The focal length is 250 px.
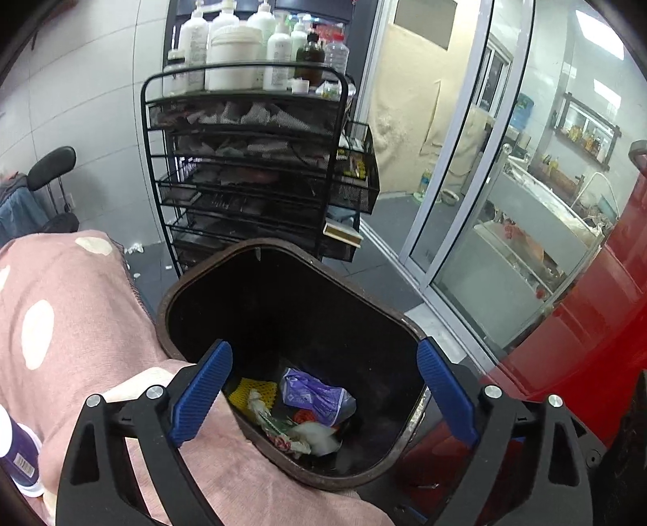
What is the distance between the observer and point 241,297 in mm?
369

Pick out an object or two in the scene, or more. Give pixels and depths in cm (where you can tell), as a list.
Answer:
- yellow net (253, 391)
- white crumpled tissue (320, 436): 35.0 cm
- dark brown trash bin (283, 259): 34.6 cm
- black wire trolley (251, 169)
- purple-and-white roll (18, 455)
- pink spotted blanket (67, 324)

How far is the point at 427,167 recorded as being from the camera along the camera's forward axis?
5.946 ft

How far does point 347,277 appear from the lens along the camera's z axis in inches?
47.84

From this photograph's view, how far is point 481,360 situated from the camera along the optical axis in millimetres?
899

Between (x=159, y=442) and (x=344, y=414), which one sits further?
(x=344, y=414)

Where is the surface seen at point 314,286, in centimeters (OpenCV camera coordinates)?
(-1.3, 3.2, 34.0)

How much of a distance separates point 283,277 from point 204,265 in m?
0.118

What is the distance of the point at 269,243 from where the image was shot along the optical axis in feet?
1.109

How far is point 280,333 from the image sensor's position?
463mm

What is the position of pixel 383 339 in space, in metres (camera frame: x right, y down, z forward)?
(0.076, 0.097, 0.305)

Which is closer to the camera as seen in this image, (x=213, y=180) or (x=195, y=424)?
(x=195, y=424)

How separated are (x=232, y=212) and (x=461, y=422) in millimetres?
610

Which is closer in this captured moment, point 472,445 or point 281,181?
point 472,445

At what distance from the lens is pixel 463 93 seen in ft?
2.264

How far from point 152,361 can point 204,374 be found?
0.502 feet

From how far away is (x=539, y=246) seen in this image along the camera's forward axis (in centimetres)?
66.5

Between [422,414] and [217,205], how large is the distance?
61.2 cm
